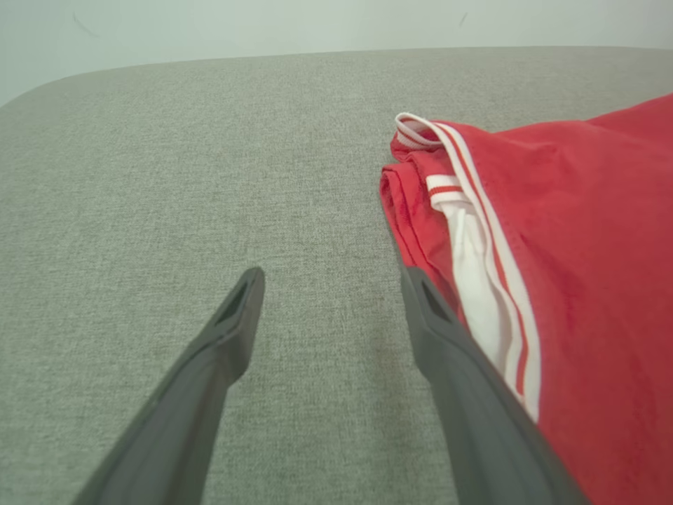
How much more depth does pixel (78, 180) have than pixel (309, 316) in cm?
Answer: Approximately 6.3 centimeters.
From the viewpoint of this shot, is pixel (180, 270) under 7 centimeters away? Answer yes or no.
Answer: No.
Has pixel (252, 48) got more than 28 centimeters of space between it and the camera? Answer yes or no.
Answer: Yes.
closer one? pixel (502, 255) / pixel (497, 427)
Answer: Pixel (497, 427).
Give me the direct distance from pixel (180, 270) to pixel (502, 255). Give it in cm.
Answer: Approximately 14.4 centimeters.
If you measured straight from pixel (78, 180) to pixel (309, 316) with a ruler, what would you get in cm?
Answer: Approximately 18.0 centimeters.
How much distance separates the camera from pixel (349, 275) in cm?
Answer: Approximately 15.9 centimeters.
